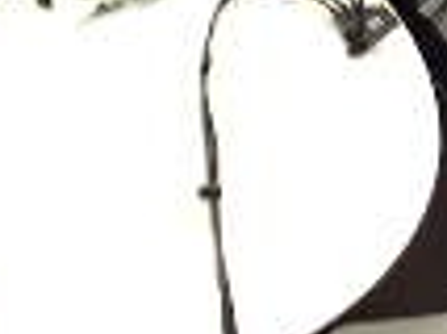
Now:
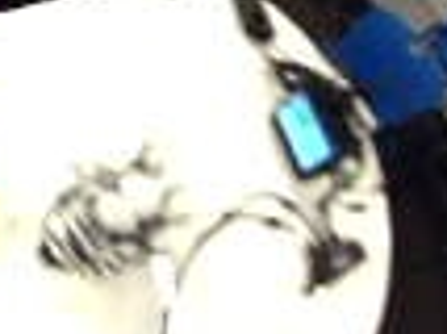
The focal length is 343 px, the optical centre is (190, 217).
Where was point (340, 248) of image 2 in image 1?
[371, 13]
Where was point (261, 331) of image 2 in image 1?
[315, 73]
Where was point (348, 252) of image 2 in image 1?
[381, 17]
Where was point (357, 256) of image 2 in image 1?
[391, 22]
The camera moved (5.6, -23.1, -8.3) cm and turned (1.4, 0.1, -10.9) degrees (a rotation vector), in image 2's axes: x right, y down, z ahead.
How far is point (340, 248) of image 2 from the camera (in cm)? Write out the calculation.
Match in image 1: (371, 13)
Lens distortion: too large to triangulate
Depth ≈ 40.7 cm
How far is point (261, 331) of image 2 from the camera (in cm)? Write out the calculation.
Match in image 1: (315, 73)
Lens distortion: too large to triangulate
Depth ≈ 36.9 cm
